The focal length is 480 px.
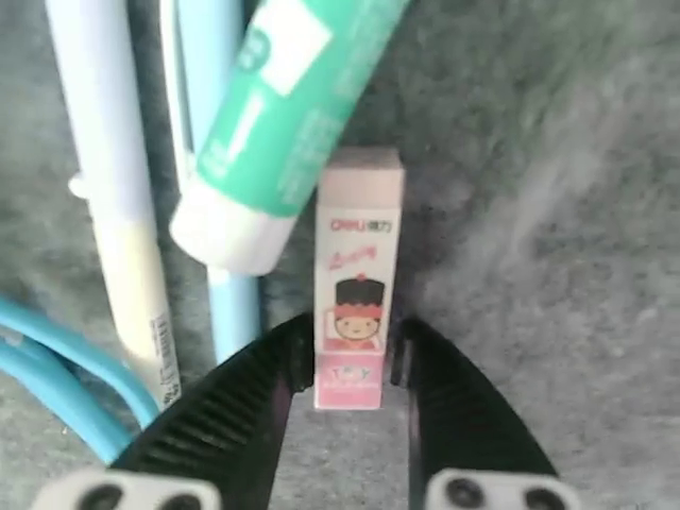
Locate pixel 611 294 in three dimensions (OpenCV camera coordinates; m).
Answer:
(0.063, 0.009, 0.116)

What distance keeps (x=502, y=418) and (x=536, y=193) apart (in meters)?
0.05

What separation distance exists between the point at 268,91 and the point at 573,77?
0.191 ft

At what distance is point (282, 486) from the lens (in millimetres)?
157

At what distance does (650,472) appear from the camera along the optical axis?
0.482ft

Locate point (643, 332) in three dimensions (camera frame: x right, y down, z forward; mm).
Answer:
(74, 19, 121)

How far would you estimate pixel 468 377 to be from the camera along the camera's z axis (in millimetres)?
103

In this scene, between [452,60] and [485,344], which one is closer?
[452,60]

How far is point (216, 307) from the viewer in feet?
0.39

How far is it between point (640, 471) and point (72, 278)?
172 millimetres

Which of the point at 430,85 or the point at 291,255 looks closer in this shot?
the point at 430,85

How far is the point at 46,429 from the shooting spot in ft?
0.49

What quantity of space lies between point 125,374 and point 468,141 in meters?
0.10

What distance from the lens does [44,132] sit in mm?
102

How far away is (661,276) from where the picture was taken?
11.3 centimetres

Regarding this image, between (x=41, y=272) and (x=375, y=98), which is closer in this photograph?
(x=375, y=98)

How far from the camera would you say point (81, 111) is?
0.301 ft

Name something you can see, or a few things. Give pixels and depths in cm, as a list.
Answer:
- green glue stick [287,117]: 8.0 cm
- blue pen [237,309]: 11.9 cm
- white pen [112,192]: 9.9 cm
- pink eraser [359,287]: 11.1 cm
